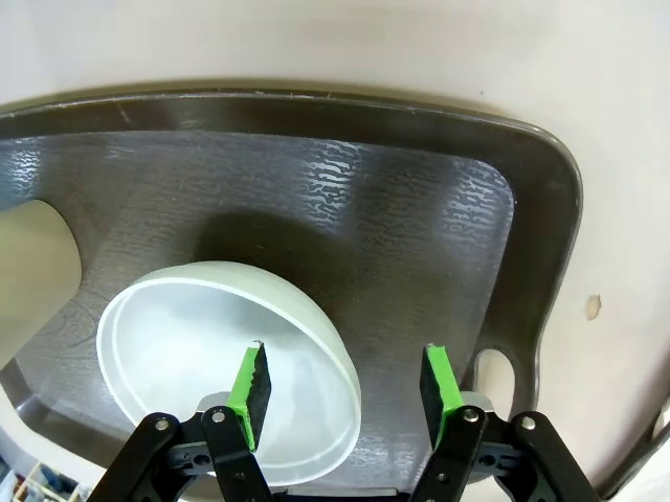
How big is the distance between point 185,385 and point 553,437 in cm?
15.9

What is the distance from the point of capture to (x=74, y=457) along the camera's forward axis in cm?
31.8

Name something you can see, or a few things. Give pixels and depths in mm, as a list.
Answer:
- white bowl (200, 355): 173 mm

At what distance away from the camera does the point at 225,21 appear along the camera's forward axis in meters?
0.13

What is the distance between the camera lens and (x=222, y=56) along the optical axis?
0.14m

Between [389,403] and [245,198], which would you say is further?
[389,403]

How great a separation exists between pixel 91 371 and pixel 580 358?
0.32 m

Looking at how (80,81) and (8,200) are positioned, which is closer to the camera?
(80,81)

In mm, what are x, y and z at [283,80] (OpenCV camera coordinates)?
(-21, -72, 140)

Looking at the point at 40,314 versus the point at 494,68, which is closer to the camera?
the point at 494,68

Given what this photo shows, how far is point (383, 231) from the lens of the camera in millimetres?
158

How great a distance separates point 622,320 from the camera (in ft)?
0.54

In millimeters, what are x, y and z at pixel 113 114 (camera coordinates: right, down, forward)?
(-95, -62, 135)

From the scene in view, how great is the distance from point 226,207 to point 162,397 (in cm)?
9.6

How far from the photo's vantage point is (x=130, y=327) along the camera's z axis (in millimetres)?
148

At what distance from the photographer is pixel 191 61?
0.14 m

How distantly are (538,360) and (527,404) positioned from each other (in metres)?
0.02

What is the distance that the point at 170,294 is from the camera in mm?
156
